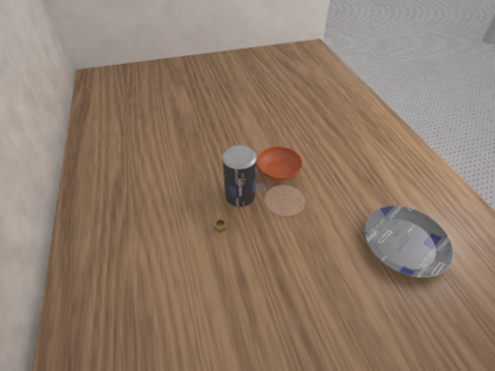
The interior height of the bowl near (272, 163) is 25 mm.
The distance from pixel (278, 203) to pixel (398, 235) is 245 mm.
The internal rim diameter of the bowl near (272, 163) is 101 mm.
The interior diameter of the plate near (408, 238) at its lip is 157 mm.
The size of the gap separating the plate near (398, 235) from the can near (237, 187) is 230 mm.
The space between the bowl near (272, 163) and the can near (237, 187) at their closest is 38 mm.
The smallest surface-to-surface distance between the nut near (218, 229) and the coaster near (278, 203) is 93 mm.
